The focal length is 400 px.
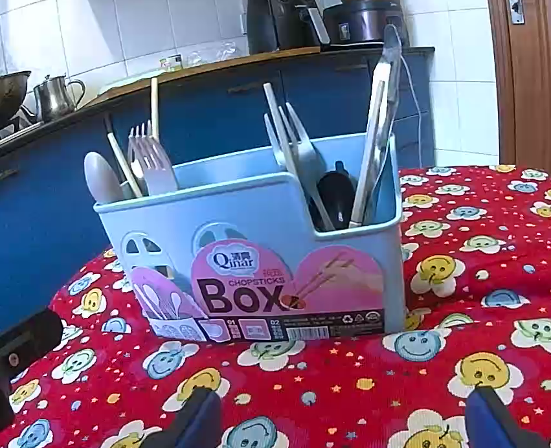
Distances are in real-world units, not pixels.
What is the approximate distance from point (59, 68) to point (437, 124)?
1.425 metres

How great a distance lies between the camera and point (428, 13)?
4.442 ft

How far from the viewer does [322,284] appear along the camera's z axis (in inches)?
8.64

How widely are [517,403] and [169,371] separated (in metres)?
0.202

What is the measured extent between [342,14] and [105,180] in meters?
1.411

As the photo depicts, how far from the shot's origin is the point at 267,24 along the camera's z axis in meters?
1.218

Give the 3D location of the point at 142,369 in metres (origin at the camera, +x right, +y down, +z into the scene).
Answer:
(-0.092, 0.094, 0.245)

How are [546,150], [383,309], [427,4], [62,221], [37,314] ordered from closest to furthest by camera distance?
[37,314] < [383,309] < [62,221] < [546,150] < [427,4]

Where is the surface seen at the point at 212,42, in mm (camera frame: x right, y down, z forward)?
(-259, -690, 1387)

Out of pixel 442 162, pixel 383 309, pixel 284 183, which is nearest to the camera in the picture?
pixel 284 183

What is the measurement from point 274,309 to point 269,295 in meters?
0.010

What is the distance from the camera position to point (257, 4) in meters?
1.226

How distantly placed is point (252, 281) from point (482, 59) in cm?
146.0

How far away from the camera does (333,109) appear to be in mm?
1147

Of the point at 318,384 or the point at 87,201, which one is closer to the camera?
the point at 318,384

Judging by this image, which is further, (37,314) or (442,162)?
(442,162)

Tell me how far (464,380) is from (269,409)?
4.00 inches

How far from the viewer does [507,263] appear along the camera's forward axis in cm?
25.4

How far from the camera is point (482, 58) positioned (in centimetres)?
126.4

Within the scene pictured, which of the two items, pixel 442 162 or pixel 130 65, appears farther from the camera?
pixel 442 162

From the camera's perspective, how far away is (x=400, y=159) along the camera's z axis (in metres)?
1.419

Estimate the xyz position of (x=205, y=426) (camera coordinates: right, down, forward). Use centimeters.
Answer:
(-2.0, 5.3, 9.5)

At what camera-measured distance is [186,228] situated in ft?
0.735
